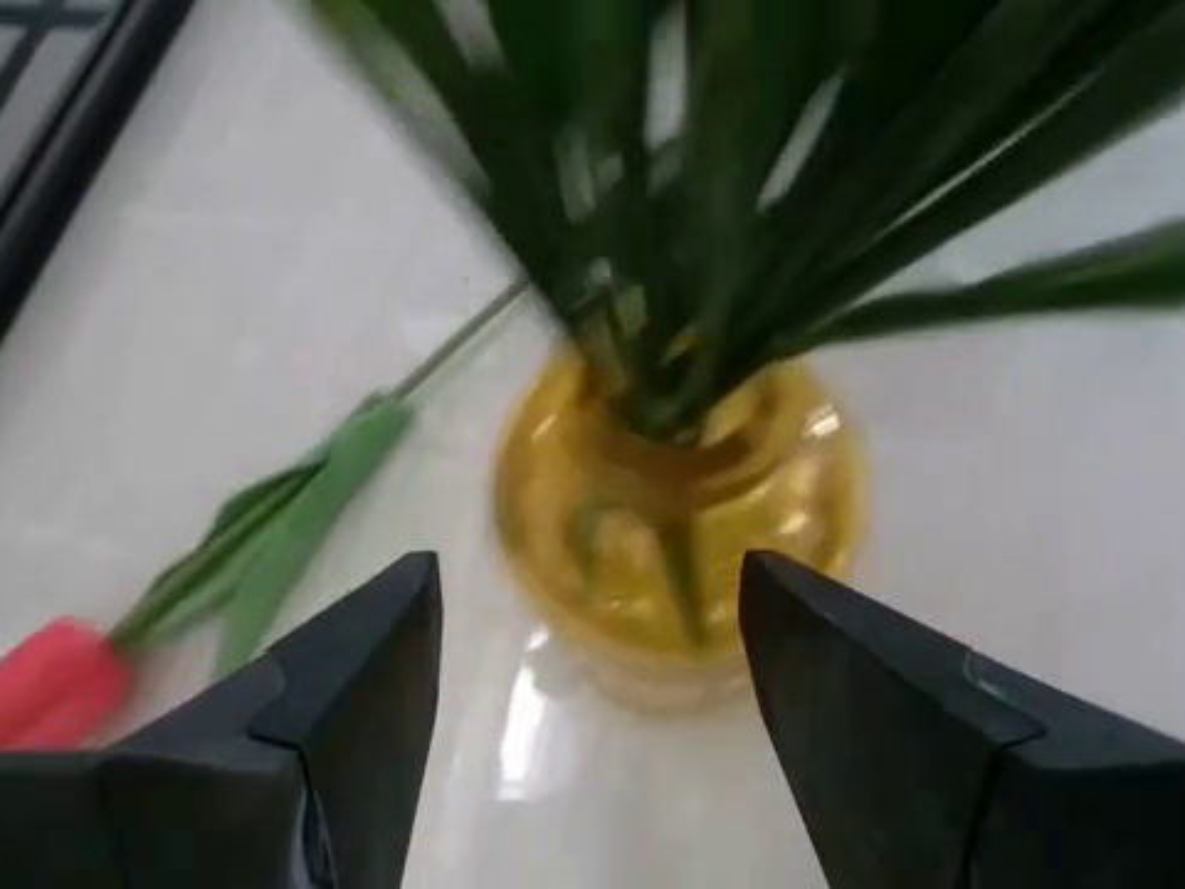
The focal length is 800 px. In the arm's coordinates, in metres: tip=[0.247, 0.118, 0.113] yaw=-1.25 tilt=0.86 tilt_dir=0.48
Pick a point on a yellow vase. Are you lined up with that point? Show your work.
Yellow vase: pixel (680, 517)
Going straight down, the gripper lands at: (605, 634)
Offset right in the picture: about 0.013 m
Offset up in the picture: about 0.013 m
Picture right, in the arm's axes = (cos(yaw), sin(yaw)) = (cos(-1.25), sin(-1.25)) = (0.315, -0.949)
Picture up, in the arm's axes = (-sin(yaw), cos(yaw)) = (0.949, 0.315)
Move = offset right * picture right + offset up * picture up = 0.013 * (0.315, -0.949) + 0.013 * (0.949, 0.315) = (0.016, -0.008) m
New position = tip + move = (0.247, 0.118) + (0.016, -0.008) = (0.263, 0.110) m
Distance to move = sqrt(0.016^2 + (-0.008)^2) = 0.018 m
Lined up (within 0.02 m)? 0.018 < 0.02, so yes
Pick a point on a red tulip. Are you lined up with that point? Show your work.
Red tulip: pixel (43, 687)
Going straight down, the gripper lands at: (605, 634)
Offset right in the picture: about -0.158 m
Offset up in the picture: about 0.012 m, after correcting for the viewing angle (in raw pixels, the point is below the landing spot)
Picture right, in the arm's axes = (cos(yaw), sin(yaw)) = (cos(-1.25), sin(-1.25)) = (0.315, -0.949)
Picture up, in the arm's axes = (-sin(yaw), cos(yaw)) = (0.949, 0.315)
Move = offset right * picture right + offset up * picture up = -0.158 * (0.315, -0.949) + 0.012 * (0.949, 0.315) = (-0.038, 0.154) m
New position = tip + move = (0.247, 0.118) + (-0.038, 0.154) = (0.209, 0.272) m
Distance to move = sqrt((-0.038)^2 + 0.154^2) = 0.159 m
Lined up (within 0.02 m)? 0.159 >= 0.02, so no
